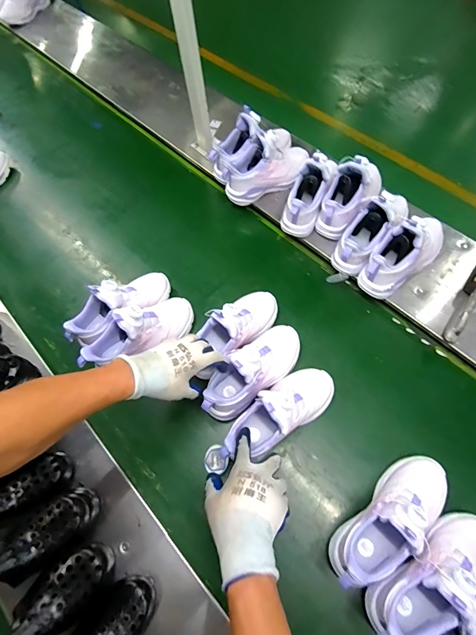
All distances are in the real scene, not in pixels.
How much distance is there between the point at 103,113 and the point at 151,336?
785 millimetres

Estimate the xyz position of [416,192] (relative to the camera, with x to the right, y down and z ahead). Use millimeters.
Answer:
(1048, -731, 2011)

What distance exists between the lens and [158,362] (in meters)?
0.488

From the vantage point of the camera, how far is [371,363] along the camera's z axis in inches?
25.76

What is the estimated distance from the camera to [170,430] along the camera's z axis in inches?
25.01

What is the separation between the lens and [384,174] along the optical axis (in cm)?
205.6

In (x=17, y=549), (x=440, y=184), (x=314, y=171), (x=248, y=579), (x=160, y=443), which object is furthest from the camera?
(x=440, y=184)

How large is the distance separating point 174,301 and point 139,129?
0.584 metres

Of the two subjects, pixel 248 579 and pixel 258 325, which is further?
pixel 258 325

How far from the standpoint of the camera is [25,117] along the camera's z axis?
3.619 feet

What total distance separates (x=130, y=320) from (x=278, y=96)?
1.997 m

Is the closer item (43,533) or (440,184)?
(43,533)

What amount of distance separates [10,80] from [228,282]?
1.114 m

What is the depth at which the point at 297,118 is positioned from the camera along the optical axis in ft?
6.596

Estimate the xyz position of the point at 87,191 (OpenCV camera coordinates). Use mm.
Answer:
(-407, -338, 924)

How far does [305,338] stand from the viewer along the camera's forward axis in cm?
67.2

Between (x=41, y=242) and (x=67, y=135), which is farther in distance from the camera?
(x=67, y=135)

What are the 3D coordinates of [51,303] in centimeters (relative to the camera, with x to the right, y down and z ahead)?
(-42.1, -3.2, 77.5)

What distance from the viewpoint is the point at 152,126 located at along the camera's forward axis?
1.002 meters

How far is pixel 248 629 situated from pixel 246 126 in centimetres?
86.1

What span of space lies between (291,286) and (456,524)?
49.4 cm

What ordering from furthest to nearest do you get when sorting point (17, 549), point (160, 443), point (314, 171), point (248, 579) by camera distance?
point (314, 171) > point (160, 443) > point (17, 549) > point (248, 579)

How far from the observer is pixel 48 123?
1.067 m
